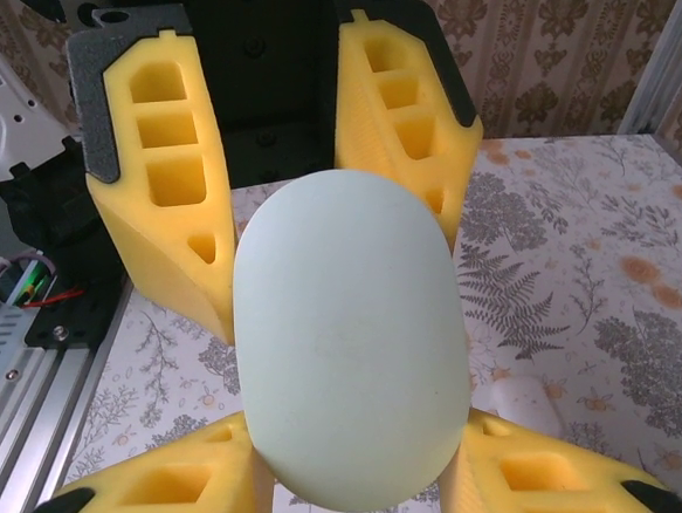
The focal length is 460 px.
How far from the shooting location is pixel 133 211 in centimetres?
8.4

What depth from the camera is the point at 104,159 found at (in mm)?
86

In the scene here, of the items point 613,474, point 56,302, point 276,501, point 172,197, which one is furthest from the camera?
point 56,302

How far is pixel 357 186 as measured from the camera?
0.080 m

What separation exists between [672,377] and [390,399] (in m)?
0.438

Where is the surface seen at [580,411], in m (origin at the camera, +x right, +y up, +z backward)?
(0.201, -0.130, -0.376)

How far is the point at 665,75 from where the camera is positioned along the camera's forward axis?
0.675 m

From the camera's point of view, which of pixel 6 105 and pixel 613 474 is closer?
pixel 613 474

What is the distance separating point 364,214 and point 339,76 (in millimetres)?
55

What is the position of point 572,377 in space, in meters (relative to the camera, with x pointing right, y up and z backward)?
(0.206, -0.108, -0.398)

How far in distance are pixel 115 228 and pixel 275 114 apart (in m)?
0.075

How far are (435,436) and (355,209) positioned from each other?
0.041m

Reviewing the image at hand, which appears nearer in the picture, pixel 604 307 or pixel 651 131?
pixel 604 307

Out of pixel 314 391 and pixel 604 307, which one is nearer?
pixel 314 391

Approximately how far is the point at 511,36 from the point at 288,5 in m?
0.639

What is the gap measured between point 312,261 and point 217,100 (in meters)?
0.084

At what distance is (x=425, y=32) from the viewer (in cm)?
11.1

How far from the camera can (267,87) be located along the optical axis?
140 millimetres

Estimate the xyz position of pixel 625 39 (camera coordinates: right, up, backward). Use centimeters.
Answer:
(41.7, 31.9, -65.7)

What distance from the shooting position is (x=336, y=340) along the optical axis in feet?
0.244

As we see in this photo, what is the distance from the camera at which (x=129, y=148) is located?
8.8 cm

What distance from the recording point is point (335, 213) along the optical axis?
7.8 cm

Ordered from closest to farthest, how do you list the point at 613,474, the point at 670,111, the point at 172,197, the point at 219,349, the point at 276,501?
the point at 613,474
the point at 172,197
the point at 276,501
the point at 219,349
the point at 670,111
